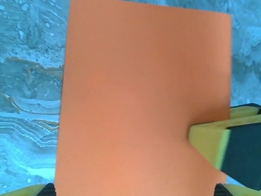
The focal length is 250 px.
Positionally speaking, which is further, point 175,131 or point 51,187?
point 175,131

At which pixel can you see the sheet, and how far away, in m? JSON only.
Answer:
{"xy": [138, 109], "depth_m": 0.221}

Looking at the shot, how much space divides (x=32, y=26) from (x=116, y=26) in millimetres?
71

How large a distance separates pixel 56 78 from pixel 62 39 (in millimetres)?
30

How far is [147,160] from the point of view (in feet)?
0.739

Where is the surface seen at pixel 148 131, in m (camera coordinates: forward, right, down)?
(0.225, 0.016, 0.030)

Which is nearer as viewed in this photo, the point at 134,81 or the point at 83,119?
the point at 83,119

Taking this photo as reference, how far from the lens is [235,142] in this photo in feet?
0.631

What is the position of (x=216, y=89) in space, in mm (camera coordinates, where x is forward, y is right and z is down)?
(230, 78, -7)

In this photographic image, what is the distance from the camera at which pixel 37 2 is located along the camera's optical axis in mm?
178

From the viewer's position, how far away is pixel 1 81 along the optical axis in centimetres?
15.7

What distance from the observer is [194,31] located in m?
0.228

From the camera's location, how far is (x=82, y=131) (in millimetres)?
194

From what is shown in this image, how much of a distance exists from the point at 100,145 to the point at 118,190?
4.3cm

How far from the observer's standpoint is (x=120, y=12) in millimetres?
220

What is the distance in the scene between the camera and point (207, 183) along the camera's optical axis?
239 mm

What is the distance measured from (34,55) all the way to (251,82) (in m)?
0.371

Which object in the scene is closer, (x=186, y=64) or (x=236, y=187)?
(x=236, y=187)
